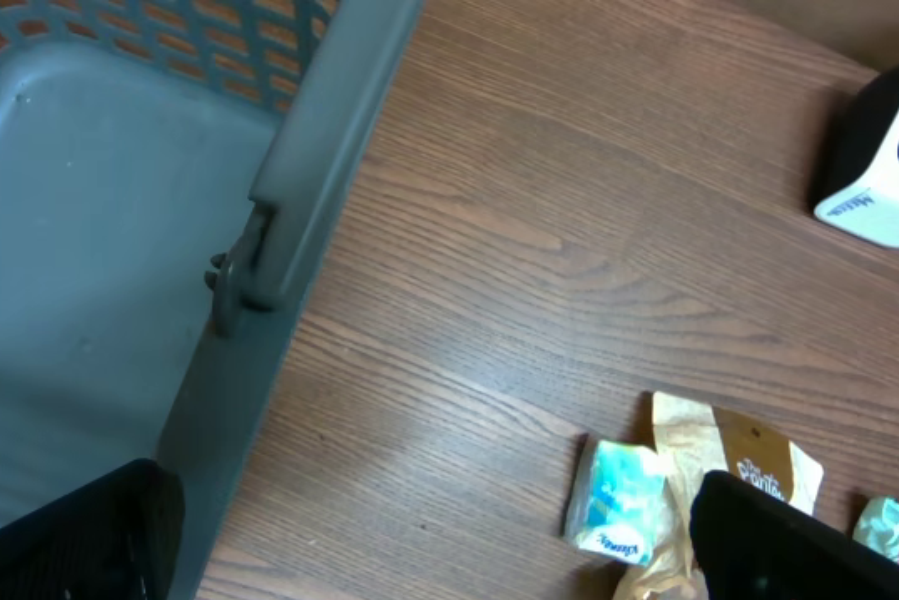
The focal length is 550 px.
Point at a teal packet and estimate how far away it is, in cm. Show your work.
Pixel: (617, 492)
Edge pixels: (605, 554), (629, 444)
Size in pixels = sqrt((629 - 605)^2 + (554 - 444)^2) = 113 px
Actual size ≈ 7.2 cm
Distance from the camera = focal length * actual size / size in pixels = 550 * 7.2 / 113 = 35.0 cm
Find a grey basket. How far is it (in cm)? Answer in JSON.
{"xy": [101, 116], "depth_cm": 34.8}
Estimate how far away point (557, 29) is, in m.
0.43
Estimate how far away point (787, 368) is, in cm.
41.3
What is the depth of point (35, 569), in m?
0.07
